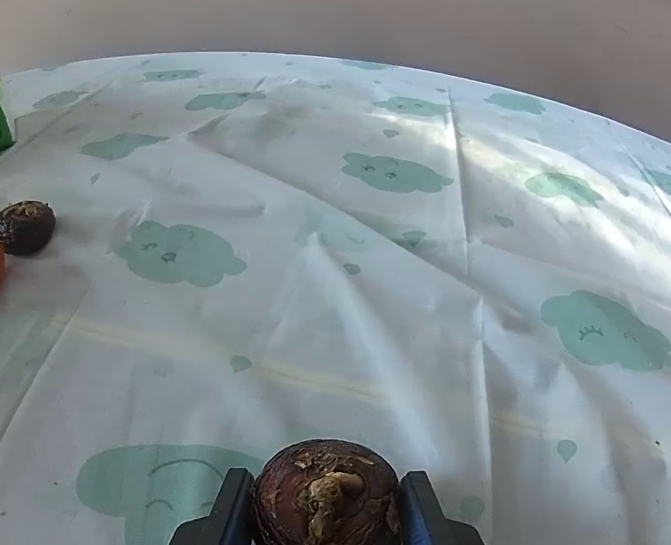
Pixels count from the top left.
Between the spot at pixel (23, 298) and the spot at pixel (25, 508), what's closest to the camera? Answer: The spot at pixel (25, 508).
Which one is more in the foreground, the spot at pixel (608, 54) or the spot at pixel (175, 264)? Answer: The spot at pixel (175, 264).
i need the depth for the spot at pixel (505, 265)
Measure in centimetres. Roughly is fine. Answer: 21 centimeters.
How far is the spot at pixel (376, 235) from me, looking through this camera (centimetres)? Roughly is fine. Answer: 22 centimeters.
